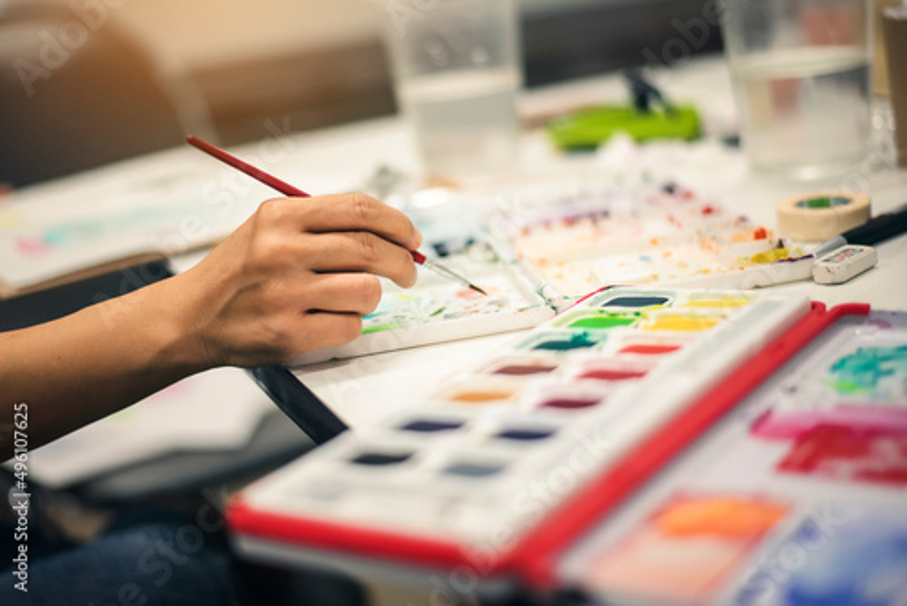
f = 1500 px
Need the closer of the paintbrush and the watercolor paint set at pixel column 521, row 425 to the camera.
a. the watercolor paint set
b. the paintbrush
a.
Tell me how far into the scene the paint pan at pixel column 595, row 320 sits, measured from the camera.
a. 65.6 cm
b. 99.8 cm
a.
Give the depth of the spot at pixel column 728, row 461 relative to the camera.
a. 96.9 cm
b. 55.5 cm
b.
Given the spot at pixel column 432, row 166 and the spot at pixel column 211, row 320, return the one farther from the camera.
a. the spot at pixel column 211, row 320
b. the spot at pixel column 432, row 166
b.
how far is it the watercolor paint set at pixel column 521, row 425 to the paint pan at pixel column 595, row 320
a. 44.3 cm
b. 21.8 cm
c. 10.7 cm
d. 90.0 cm
c.
Report the depth value at the spot at pixel column 448, row 151.
a. 38.9 cm
b. 107.7 cm
c. 76.7 cm
d. 54.6 cm
b.
Could you work out the distance between the spot at pixel column 448, row 151 and the paintbrush at pixel column 298, row 193?
a. 16.4 cm
b. 35.1 cm
b.
